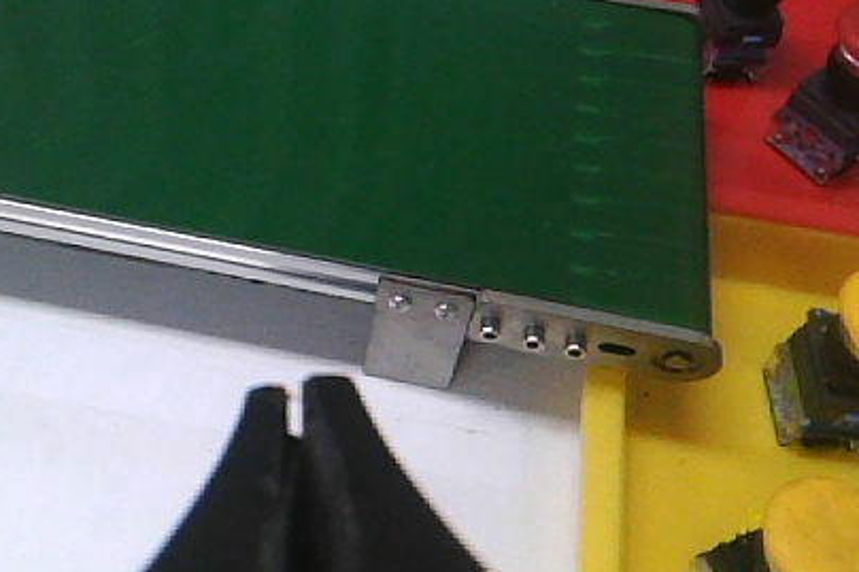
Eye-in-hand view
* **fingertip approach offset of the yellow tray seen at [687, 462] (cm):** 23.1
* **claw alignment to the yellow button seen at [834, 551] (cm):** 14.7 to the right / 13.0 down
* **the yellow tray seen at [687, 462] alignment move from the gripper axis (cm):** 14.2 to the right / 16.4 down
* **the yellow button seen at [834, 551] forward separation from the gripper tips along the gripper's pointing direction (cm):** 14.3
